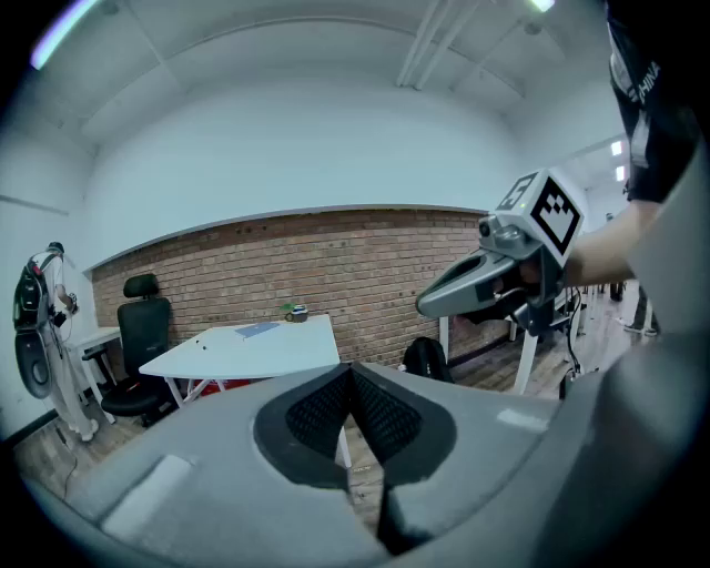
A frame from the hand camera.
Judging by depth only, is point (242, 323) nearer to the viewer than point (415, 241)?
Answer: yes
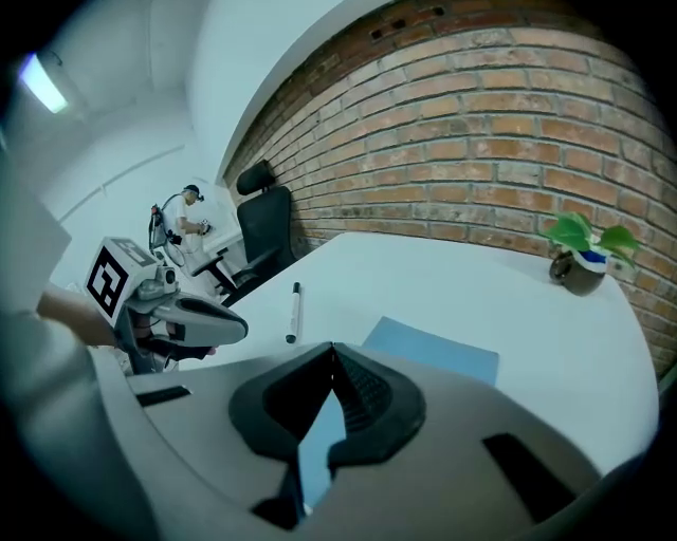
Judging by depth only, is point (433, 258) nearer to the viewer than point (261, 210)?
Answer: yes
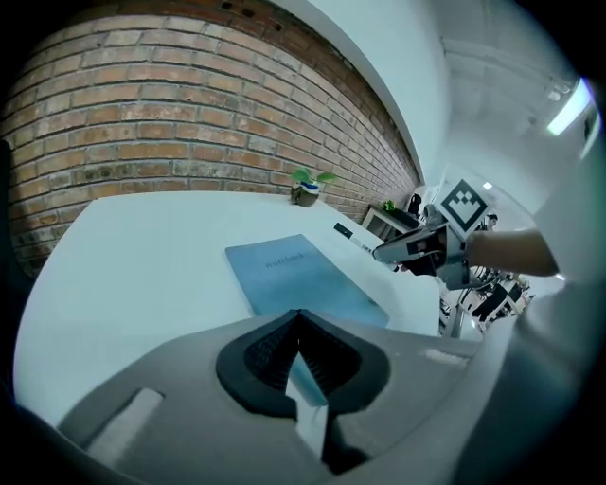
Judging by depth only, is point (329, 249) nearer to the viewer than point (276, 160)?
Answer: yes
